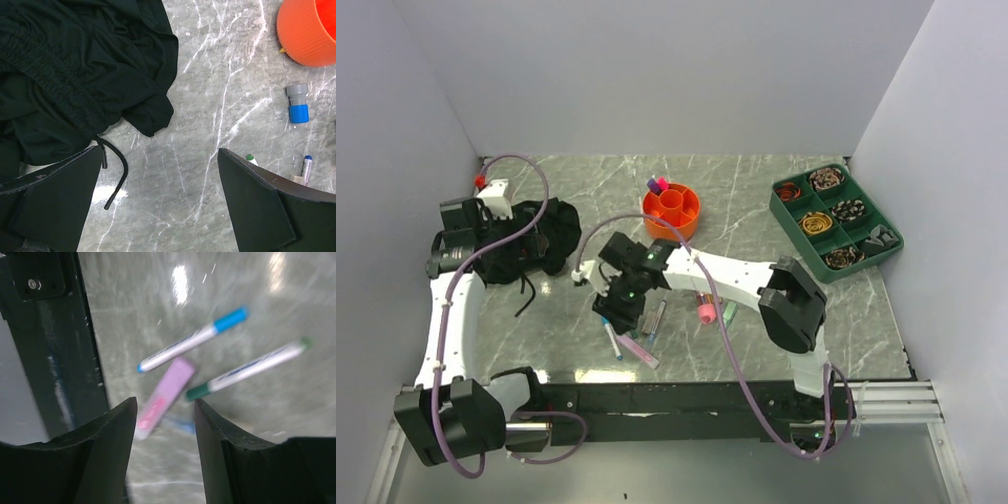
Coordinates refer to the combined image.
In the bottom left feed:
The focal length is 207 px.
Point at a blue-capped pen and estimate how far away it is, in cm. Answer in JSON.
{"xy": [194, 338], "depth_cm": 19.8}
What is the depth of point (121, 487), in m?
0.108
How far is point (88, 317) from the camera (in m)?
0.234
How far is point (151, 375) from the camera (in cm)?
23.4
